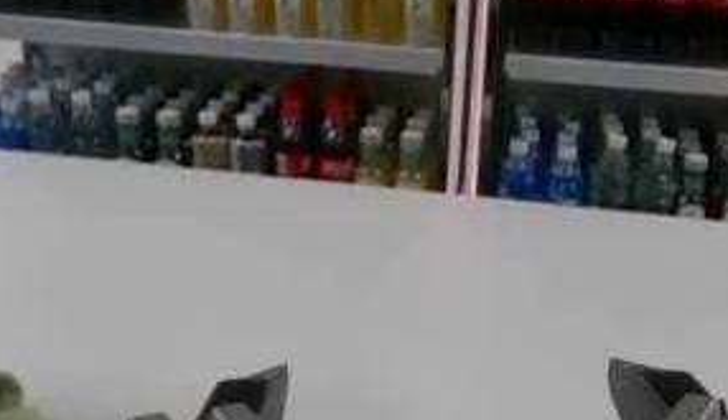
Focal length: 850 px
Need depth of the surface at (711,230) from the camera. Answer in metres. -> Around 0.56 m.
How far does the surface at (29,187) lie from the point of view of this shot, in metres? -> Around 0.61 m.
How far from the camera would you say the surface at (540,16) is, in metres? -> Around 1.36 m.
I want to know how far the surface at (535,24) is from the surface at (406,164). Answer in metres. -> Around 0.32 m.
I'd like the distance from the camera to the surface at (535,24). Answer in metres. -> Around 1.37 m.
